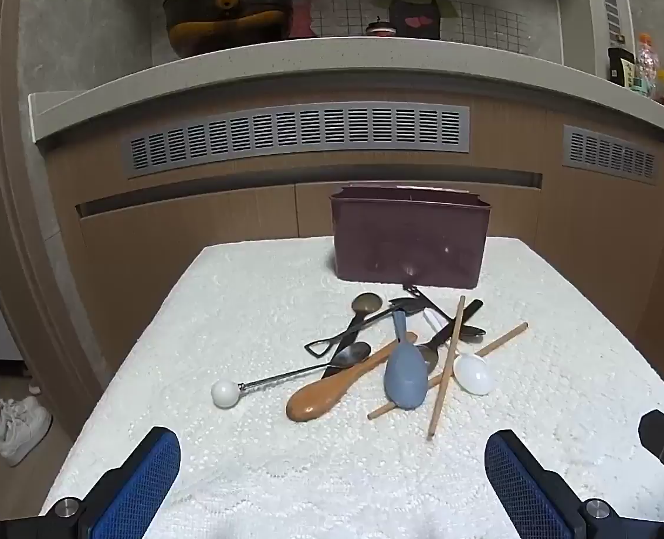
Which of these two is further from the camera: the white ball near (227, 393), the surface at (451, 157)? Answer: the surface at (451, 157)
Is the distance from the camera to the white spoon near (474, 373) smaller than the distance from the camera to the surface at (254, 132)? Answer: yes
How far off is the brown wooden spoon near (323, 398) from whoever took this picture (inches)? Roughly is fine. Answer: 10 in
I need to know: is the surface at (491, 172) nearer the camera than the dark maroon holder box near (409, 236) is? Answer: no
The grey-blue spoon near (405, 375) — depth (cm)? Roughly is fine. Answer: 26 cm
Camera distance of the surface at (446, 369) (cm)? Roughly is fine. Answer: 28 cm
